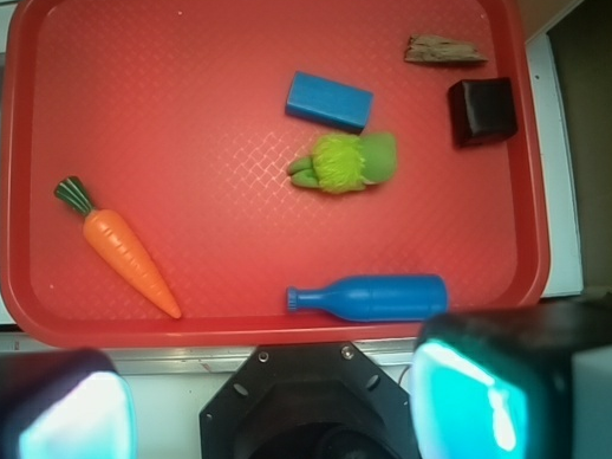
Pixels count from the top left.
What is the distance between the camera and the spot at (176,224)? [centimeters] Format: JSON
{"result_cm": 30.6}

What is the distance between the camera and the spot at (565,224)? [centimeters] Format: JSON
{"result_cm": 34.8}

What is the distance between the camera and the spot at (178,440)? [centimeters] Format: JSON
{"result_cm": 28.9}

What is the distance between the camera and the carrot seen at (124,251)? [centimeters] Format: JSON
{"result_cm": 28.7}

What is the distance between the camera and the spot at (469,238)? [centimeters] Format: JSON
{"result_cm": 33.1}

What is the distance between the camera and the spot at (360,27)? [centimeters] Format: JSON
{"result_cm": 34.0}

